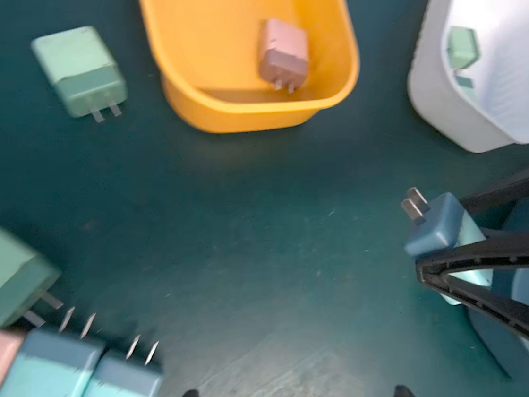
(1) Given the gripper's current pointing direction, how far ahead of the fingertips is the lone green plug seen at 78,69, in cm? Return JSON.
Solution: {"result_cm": 17.1}
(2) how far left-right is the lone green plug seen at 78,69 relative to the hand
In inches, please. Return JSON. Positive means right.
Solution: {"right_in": -5.9}
